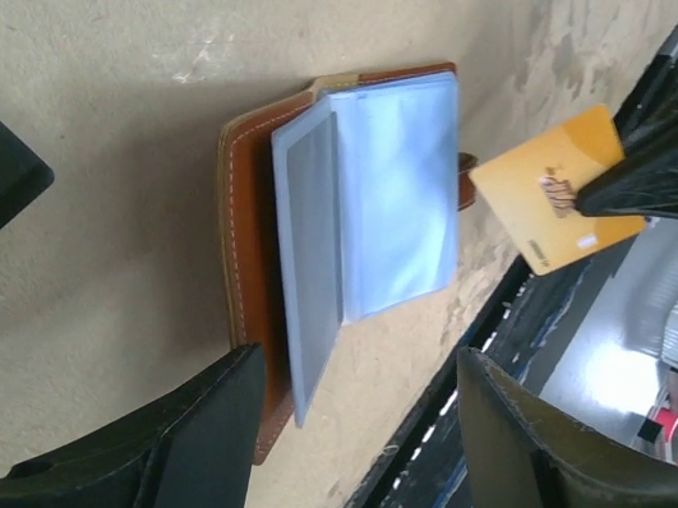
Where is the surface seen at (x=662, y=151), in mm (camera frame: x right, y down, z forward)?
(122, -39, 196)

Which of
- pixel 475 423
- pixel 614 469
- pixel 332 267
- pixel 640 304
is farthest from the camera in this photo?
pixel 640 304

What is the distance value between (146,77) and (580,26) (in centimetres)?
26.6

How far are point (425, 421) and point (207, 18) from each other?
24.9 cm

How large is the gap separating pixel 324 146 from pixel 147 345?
0.285ft

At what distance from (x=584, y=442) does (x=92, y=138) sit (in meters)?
0.14

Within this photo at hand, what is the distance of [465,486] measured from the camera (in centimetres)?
37.0

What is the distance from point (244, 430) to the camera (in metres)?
0.12

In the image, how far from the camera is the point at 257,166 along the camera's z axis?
0.14 metres

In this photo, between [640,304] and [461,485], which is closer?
[461,485]

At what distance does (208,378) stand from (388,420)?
0.660 ft

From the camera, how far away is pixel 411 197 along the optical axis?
0.738 ft

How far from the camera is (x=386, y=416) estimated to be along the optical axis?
295 mm

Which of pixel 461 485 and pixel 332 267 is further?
pixel 461 485

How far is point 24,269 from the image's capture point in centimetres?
15.3

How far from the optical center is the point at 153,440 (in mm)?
84

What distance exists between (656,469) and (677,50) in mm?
478

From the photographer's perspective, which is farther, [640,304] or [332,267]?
[640,304]

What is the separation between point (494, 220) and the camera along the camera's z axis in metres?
0.31

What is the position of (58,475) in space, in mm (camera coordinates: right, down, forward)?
(-34, 27, 68)

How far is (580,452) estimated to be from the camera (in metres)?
0.07

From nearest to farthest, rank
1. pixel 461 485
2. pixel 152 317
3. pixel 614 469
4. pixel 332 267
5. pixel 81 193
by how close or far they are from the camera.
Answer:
pixel 614 469 < pixel 81 193 < pixel 152 317 < pixel 332 267 < pixel 461 485

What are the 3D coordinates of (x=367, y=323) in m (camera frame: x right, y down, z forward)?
(0.014, 0.033, 0.259)
